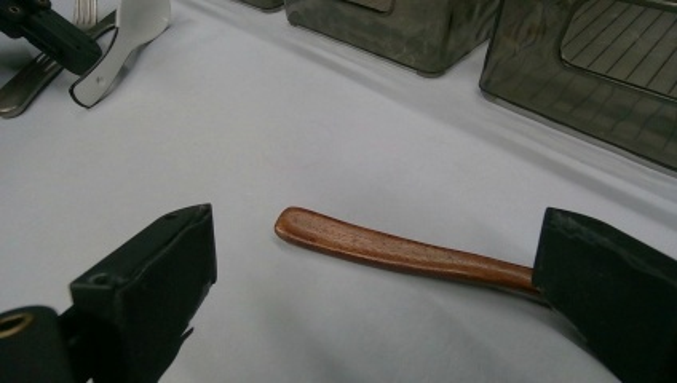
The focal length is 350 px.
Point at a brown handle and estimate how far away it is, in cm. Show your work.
Location: (316, 232)
Edges: (404, 271), (411, 242)
Apparent size = √((411 - 404)² + (271 - 242)²) = 30 px
Real size ≈ 1.2 cm
Distance = focal length · real size / apparent size = 350 · 1.2 / 30 = 14.0 cm
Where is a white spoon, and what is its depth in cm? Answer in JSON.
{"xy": [133, 35], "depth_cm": 27.2}
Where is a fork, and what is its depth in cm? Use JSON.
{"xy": [35, 75], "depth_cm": 25.7}
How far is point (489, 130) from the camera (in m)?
0.182
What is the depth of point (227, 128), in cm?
20.4
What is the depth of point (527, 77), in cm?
17.4
